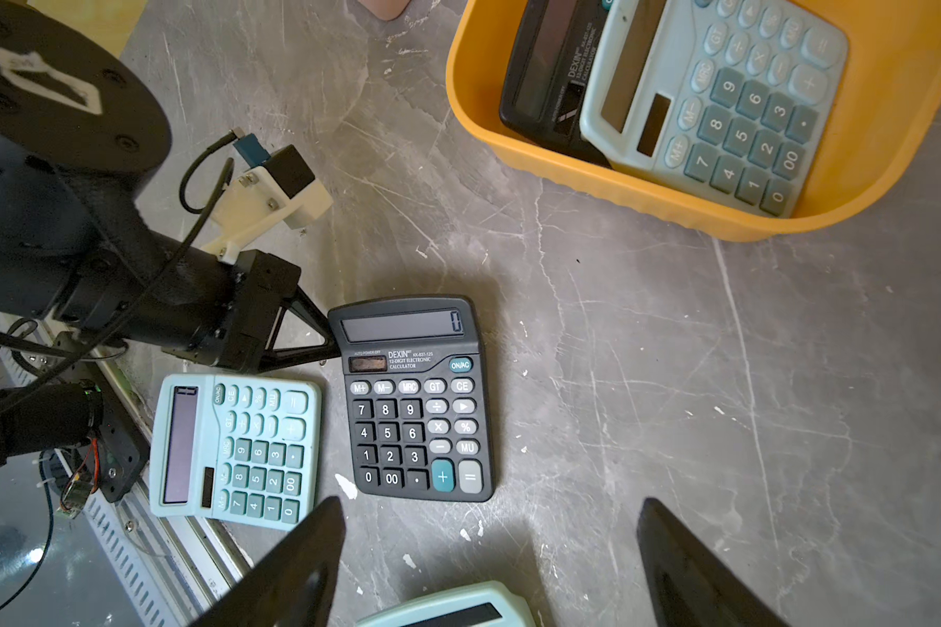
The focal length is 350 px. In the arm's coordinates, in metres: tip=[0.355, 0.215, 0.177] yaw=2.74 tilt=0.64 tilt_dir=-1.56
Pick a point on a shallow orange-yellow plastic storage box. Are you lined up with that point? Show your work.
Shallow orange-yellow plastic storage box: at (887, 79)
Spot straight below the gripper: (553, 417)
Offset right in the image ≈ 0.181 m
Offset up in the image ≈ 0.179 m
Image right, in the arm's axes = (cos(yaw), sin(yaw)) = (cos(2.74), sin(2.74)) = (-0.920, 0.391)
Image up, in the arm's axes = (-sin(yaw), cos(yaw)) = (-0.391, -0.920)
Move = offset right × image right + offset up × image up = 0.181 × (-0.920, 0.391) + 0.179 × (-0.391, -0.920) = (-0.237, -0.094) m
Goal = tip + move = (0.355, 0.215) + (-0.237, -0.094) = (0.118, 0.121) m
Length of the move = √((-0.237)² + (-0.094)²) = 0.255 m
Lined up (within 0.02 m)? 0.255 ≥ 0.02, so no
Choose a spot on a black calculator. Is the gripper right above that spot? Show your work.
Black calculator: at (409, 343)
Spot straight below the gripper: (553, 417)
Offset right in the image ≈ -0.102 m
Offset up in the image ≈ 0.050 m
Image right, in the arm's axes = (cos(yaw), sin(yaw)) = (cos(2.74), sin(2.74)) = (-0.920, 0.391)
Image up, in the arm's axes = (-sin(yaw), cos(yaw)) = (-0.391, -0.920)
Move = offset right × image right + offset up × image up = -0.102 × (-0.920, 0.391) + 0.050 × (-0.391, -0.920) = (0.074, -0.086) m
Goal = tip + move = (0.355, 0.215) + (0.074, -0.086) = (0.429, 0.129) m
Length of the move = √(0.074² + (-0.086)²) = 0.113 m
Lined up (within 0.02 m)? 0.113 ≥ 0.02, so no
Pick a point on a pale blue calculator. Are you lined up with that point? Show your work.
Pale blue calculator: at (235, 427)
Spot straight below the gripper: (553, 417)
Offset right in the image ≈ -0.281 m
Offset up in the image ≈ -0.021 m
Image right, in the arm's axes = (cos(yaw), sin(yaw)) = (cos(2.74), sin(2.74)) = (-0.920, 0.391)
Image up, in the arm's axes = (-sin(yaw), cos(yaw)) = (-0.391, -0.920)
Move = offset right × image right + offset up × image up = -0.281 × (-0.920, 0.391) + (-0.021) × (-0.391, -0.920) = (0.267, -0.091) m
Goal = tip + move = (0.355, 0.215) + (0.267, -0.091) = (0.622, 0.124) m
Length of the move = √(0.267² + (-0.091)²) = 0.282 m
Lined up (within 0.02 m)? 0.282 ≥ 0.02, so no
